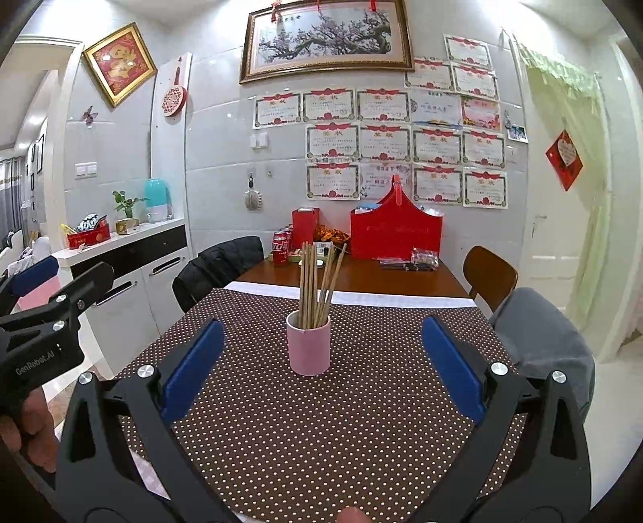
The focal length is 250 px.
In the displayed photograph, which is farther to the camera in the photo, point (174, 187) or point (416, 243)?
point (174, 187)

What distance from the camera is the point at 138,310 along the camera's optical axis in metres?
1.04

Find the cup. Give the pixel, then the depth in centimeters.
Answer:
(308,345), 40.5 centimeters

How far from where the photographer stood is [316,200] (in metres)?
1.26

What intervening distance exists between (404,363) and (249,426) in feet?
1.03

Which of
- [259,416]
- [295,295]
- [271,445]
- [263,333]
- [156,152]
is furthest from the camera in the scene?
[156,152]

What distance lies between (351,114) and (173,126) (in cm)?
114.1

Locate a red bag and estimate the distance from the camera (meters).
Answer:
[395, 233], 1.026 meters

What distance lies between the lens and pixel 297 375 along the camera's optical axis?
16.78 inches

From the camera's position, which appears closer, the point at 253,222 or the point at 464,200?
the point at 464,200

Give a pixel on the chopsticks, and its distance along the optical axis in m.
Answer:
[314,290], 0.475 m

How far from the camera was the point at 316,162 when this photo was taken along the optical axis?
1212 millimetres

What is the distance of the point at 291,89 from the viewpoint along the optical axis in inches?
44.33

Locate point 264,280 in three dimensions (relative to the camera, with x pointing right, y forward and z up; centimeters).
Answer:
(-21.0, 86.8, -11.7)

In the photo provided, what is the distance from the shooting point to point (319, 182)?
4.063 feet

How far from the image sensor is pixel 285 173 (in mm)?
1260

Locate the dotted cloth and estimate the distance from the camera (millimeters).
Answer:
[321, 422], 319 millimeters

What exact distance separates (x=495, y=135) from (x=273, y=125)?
1194mm

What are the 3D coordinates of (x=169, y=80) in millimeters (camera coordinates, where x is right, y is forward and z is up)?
(-1064, 1173, 1160)

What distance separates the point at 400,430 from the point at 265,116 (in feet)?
4.61

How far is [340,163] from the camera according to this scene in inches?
46.94
